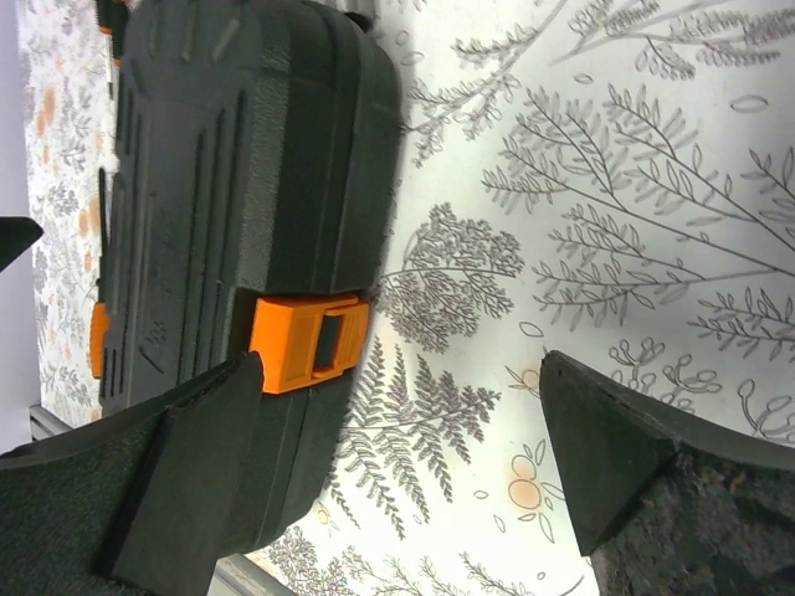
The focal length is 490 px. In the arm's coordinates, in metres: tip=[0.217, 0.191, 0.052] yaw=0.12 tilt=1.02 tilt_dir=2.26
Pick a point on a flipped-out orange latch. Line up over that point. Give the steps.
Flipped-out orange latch: pixel (288, 323)
Going straight down, the gripper lands at: (484, 345)
Offset right in the image ≈ -0.050 m
Offset up in the image ≈ 0.009 m
Image right, in the arm's axes = (cos(yaw), sin(yaw)) = (cos(0.12), sin(0.12)) = (0.993, 0.120)
Image up, in the arm's axes = (-sin(yaw), cos(yaw)) = (-0.120, 0.993)
Move = offset right × image right + offset up × image up = -0.050 × (0.993, 0.120) + 0.009 × (-0.120, 0.993) = (-0.051, 0.003) m
Goal = tip + move = (0.217, 0.191) + (-0.051, 0.003) = (0.166, 0.194) m
Length of the move = √((-0.051)² + 0.003²) = 0.051 m
Lined up before moving (within 0.02 m)? 0.051 ≥ 0.02, so no
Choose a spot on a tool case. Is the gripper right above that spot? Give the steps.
Tool case: pixel (257, 108)
Going straight down, the gripper lands at: (484, 345)
Offset right in the image ≈ -0.045 m
Offset up in the image ≈ 0.082 m
Image right, in the arm's axes = (cos(yaw), sin(yaw)) = (cos(0.12), sin(0.12)) = (0.993, 0.120)
Image up, in the arm's axes = (-sin(yaw), cos(yaw)) = (-0.120, 0.993)
Move = offset right × image right + offset up × image up = -0.045 × (0.993, 0.120) + 0.082 × (-0.120, 0.993) = (-0.055, 0.076) m
Goal = tip + move = (0.217, 0.191) + (-0.055, 0.076) = (0.162, 0.267) m
Length of the move = √((-0.055)² + 0.076²) = 0.094 m
Lined up (within 0.02 m)? 0.094 ≥ 0.02, so no
